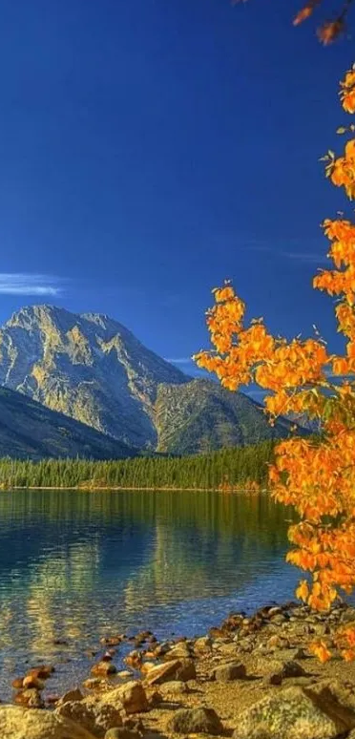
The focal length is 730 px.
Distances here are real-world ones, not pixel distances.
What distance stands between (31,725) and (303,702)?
18.7ft

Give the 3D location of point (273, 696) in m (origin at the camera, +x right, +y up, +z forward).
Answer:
(2.13, -7.25, 16.05)

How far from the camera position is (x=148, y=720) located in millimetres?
23861

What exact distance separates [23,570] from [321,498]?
64.8 m

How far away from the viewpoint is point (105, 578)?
6744 cm

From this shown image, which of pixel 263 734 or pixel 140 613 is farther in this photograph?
pixel 140 613

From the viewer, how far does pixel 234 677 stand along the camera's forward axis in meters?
28.7

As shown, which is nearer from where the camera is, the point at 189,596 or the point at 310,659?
the point at 310,659

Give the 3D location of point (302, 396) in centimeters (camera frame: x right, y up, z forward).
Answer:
(193, -42, 1120)

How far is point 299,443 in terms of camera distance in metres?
11.9

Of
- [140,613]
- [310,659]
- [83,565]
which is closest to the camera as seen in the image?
[310,659]

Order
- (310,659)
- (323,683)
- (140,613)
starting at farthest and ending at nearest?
(140,613) > (310,659) > (323,683)

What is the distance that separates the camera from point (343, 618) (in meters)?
45.7

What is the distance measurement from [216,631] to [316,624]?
20.1ft

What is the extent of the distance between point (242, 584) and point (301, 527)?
53.1m

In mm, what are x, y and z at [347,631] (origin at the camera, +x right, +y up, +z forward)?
(3378, -5195, 14357)

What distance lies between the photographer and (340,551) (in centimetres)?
1257

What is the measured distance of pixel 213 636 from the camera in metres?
41.1

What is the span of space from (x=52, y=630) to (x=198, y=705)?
67.1ft

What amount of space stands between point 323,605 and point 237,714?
42.4 feet

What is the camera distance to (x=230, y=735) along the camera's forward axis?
67.1 feet

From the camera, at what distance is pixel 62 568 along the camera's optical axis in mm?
73584

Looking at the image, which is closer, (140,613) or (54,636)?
(54,636)
